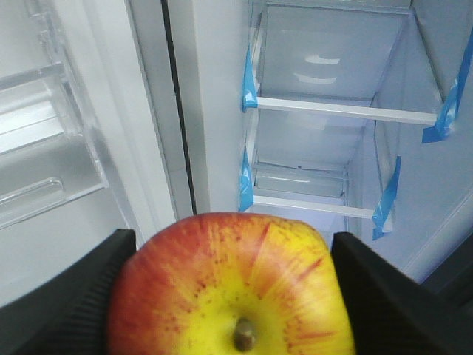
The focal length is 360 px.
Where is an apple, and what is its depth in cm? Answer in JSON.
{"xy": [233, 289], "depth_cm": 9.0}
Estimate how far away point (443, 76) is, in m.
0.577
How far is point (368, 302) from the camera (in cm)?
8.6
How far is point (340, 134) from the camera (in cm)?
103.2
